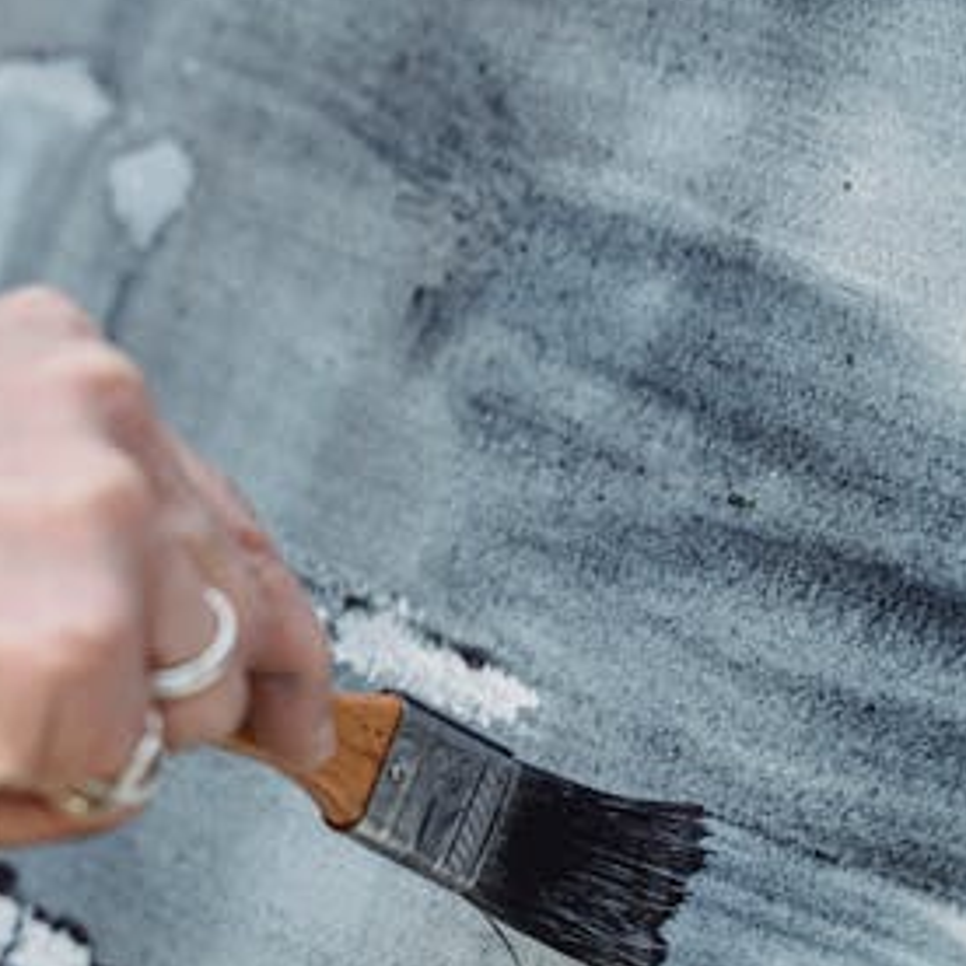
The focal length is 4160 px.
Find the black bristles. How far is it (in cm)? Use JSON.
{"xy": [589, 873], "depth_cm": 92.5}
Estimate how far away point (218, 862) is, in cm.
98.9
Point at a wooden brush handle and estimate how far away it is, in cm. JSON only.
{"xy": [348, 757], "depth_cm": 90.7}
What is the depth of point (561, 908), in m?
0.93
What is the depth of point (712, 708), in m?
0.92
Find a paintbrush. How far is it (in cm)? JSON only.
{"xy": [505, 831], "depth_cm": 93.0}
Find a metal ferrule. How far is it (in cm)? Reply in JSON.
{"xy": [439, 796], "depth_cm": 92.6}
